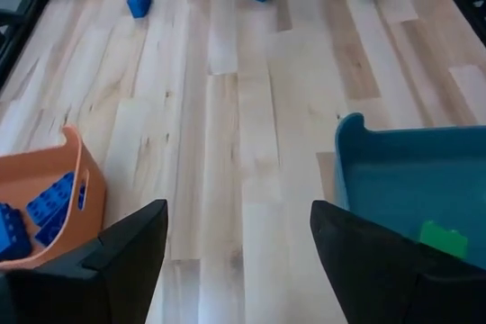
Q1. gripper has to go right for the teal tray @ column 392, row 153? (yes/no)
A1. Yes.

Q2. how far the small orange tray @ column 14, row 171 from gripper fingers
Answer in meters.
A2. 0.36 m in a straight line.

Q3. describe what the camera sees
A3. A wooden surface seen between two black gripper fingers, with an orange bin holding blue blocks on the left, a teal bin with a green block on the right, and some blue pieces at the top edge.

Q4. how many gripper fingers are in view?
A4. There are two gripper fingers.

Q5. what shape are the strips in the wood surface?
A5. long, narrow rectangles

Q6. Where along the depth axis is the teal tray @ column 392, row 153, counting from the camera? Answer in meters.
A6. The teal tray @ column 392, row 153 sits about 0.30 m away.

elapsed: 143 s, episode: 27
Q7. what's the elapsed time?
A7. 143 s

